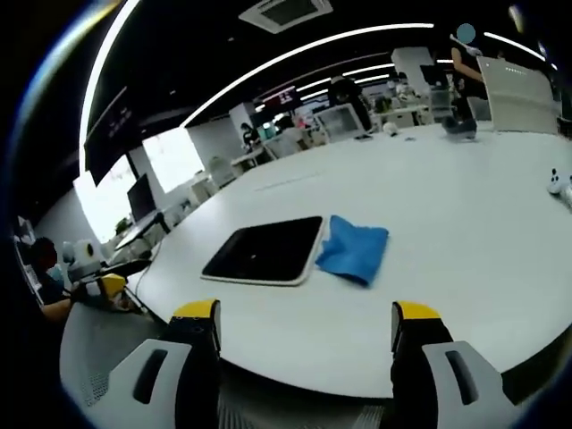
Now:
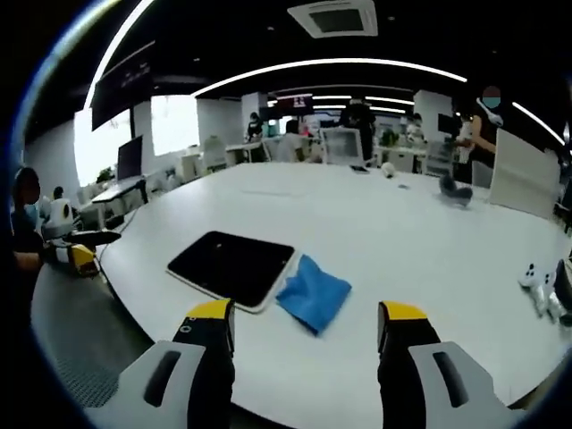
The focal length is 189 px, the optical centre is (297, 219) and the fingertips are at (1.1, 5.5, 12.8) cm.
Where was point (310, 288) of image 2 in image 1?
[348, 244]
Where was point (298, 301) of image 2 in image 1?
[338, 259]
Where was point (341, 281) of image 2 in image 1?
[377, 229]
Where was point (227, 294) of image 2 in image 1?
[266, 277]
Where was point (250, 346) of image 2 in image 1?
[295, 318]
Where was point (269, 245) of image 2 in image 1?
[297, 222]
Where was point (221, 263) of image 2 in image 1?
[253, 253]
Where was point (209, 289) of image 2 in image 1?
[247, 278]
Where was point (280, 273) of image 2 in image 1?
[313, 242]
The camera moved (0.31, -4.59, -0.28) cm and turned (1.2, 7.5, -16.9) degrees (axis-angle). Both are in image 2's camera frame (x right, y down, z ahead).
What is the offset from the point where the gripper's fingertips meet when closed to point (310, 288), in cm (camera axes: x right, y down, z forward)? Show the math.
In image 1: (348, 244)
Lens distortion: too large to triangulate
Depth ≈ 24.8 cm
Right of the camera ≈ 1.9 cm
Down from the camera ≈ 9.6 cm
Offset = (right, down, depth) - fingertips = (1.9, 9.6, 24.8) - (1.1, 5.5, 12.8) = (0.8, 4.1, 12.0) cm
Between the fingers? no
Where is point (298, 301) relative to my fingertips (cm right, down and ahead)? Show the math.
In image 1: (338, 259)
Lens distortion: too large to triangulate
Depth ≈ 24.0 cm
Right of the camera ≈ 0.1 cm
Down from the camera ≈ 11.2 cm
Offset = (right, down, depth) - fingertips = (0.1, 11.2, 24.0) - (1.1, 5.5, 12.8) = (-1.0, 5.7, 11.2) cm
Between the fingers? no
